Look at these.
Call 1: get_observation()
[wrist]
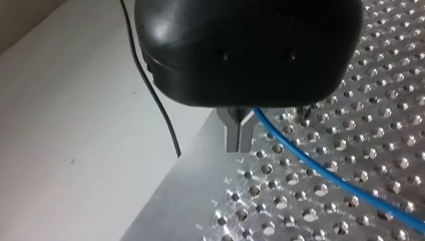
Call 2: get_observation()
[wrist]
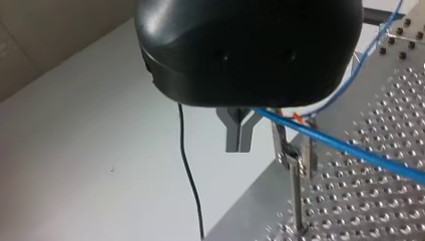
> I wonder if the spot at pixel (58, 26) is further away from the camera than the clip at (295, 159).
yep
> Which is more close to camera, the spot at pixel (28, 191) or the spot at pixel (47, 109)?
Of the spot at pixel (28, 191) and the spot at pixel (47, 109), the one in front from the camera's view is the spot at pixel (28, 191).
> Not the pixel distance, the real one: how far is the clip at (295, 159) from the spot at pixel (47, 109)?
Measured in 3D, the distance from the clip at (295, 159) to the spot at pixel (47, 109) is 189.3 centimetres.
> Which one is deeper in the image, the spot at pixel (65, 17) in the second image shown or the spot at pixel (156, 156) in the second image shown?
As for the spot at pixel (156, 156) in the second image shown and the spot at pixel (65, 17) in the second image shown, the farther away is the spot at pixel (65, 17) in the second image shown.
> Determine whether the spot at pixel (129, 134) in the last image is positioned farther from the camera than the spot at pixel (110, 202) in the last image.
yep
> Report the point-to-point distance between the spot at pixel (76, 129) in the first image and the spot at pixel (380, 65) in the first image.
Going straight from the spot at pixel (76, 129) in the first image to the spot at pixel (380, 65) in the first image covers 129.6 centimetres.
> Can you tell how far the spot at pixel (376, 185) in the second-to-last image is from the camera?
The estimated depth of the spot at pixel (376, 185) in the second-to-last image from the camera is 20.1 centimetres.
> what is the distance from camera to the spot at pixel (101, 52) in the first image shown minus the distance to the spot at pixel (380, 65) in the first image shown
The extra depth of the spot at pixel (101, 52) in the first image shown over the spot at pixel (380, 65) in the first image shown is 140.4 centimetres.
